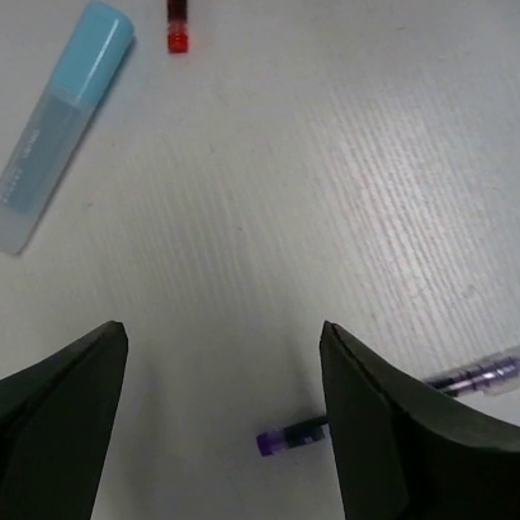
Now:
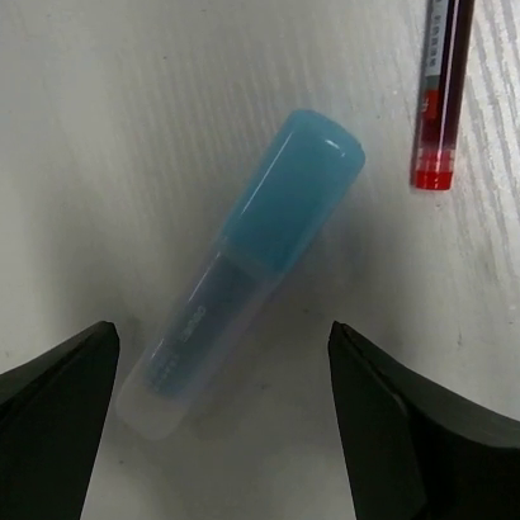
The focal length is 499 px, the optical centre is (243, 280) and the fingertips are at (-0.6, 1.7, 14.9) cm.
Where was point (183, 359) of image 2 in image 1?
[25, 172]
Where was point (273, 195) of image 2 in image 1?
[78, 51]
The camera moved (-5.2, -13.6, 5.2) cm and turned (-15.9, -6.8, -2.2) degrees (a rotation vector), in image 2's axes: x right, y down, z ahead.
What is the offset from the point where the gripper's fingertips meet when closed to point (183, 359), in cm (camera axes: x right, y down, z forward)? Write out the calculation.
Same point in image 1: (25, 172)
Lens distortion: small
With the camera's turn undone = (25, 172) rotated by (15.9, 6.8, 2.2) degrees = (81, 14)
Parallax in y = 14 - 359 = -345 px
Pixels from centre = 14 - 280 = -266 px
Depth = (focal length * move down - pixels from centre * move ahead) / parallax = (499 * (-13.6) - (-266) * 5.2) / (-345) = (-6786.4 - (-1383.2)) / (-345) = -5403.2 / (-345) = 15.7 cm
Right of the camera = (x - centre x) * depth / focal length = (183 - 243) * 15.7 / 499 = -1.9 cm
Down from the camera = (y - centre y) * depth / focal length = (359 - 280) * 15.7 / 499 = 2.5 cm
Offset = (right, down, depth) - fingertips = (-1.9, 2.5, 15.7) - (-0.6, 1.7, 14.9) = (-1.3, 0.8, 0.8) cm
Is that point where the fingertips would close? maybe
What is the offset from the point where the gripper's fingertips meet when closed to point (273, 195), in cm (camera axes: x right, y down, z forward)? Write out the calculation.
Same point in image 1: (78, 51)
Lens distortion: small
With the camera's turn undone = (78, 51) rotated by (15.9, 6.8, 2.2) degrees = (130, -141)
Parallax in y = -141 - 195 = -336 px
Pixels from centre = -141 - 280 = -421 px
Depth = (focal length * move down - pixels from centre * move ahead) / parallax = (499 * (-13.6) - (-421) * 5.2) / (-336) = (-6786.4 - (-2189.2)) / (-336) = -4597.2 / (-336) = 13.7 cm
Right of the camera = (x - centre x) * depth / focal length = (273 - 243) * 13.7 / 499 = 0.8 cm
Down from the camera = (y - centre y) * depth / focal length = (195 - 280) * 13.7 / 499 = -2.3 cm
Offset = (right, down, depth) - fingertips = (0.8, -2.3, 13.7) - (-0.6, 1.7, 14.9) = (1.4, -4.0, -1.2) cm
Is that point where the fingertips would close? no
